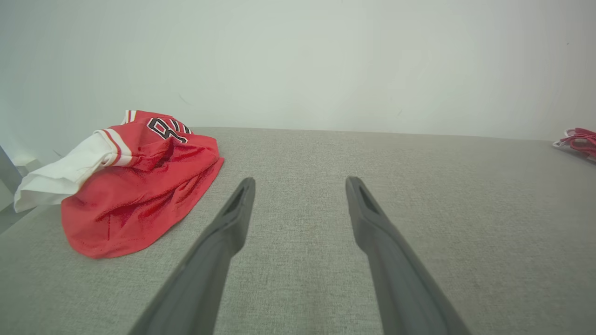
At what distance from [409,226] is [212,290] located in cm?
21.7

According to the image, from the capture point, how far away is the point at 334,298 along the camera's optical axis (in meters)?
0.176

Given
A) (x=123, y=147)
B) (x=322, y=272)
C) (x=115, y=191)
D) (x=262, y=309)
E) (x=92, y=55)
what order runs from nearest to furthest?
(x=262, y=309) < (x=322, y=272) < (x=115, y=191) < (x=123, y=147) < (x=92, y=55)

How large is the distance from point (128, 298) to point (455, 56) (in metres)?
0.746

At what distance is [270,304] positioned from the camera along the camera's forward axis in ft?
0.562

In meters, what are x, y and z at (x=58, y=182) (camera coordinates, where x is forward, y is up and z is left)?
(0.205, -0.005, 0.238)

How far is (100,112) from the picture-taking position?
0.602m

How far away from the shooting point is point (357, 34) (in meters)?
0.516

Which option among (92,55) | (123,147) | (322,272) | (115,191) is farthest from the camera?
(92,55)

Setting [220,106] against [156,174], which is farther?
[220,106]

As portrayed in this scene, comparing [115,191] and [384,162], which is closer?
[115,191]

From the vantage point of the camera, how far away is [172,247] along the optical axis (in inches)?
8.13

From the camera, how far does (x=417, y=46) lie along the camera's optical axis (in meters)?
0.525

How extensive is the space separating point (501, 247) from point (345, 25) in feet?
1.714

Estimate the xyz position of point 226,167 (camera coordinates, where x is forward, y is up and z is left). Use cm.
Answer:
(31.5, 1.4, 10.3)

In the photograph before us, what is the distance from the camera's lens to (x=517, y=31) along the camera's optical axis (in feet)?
1.642

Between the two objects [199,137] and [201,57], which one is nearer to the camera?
[199,137]

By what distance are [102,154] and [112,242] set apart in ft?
0.322

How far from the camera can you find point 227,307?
0.169 meters

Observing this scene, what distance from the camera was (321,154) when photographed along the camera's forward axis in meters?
0.352

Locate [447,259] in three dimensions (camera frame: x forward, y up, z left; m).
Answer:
(0.201, -0.076, -0.135)

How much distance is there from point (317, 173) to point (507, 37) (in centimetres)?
61.6

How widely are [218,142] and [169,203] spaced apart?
17.5cm
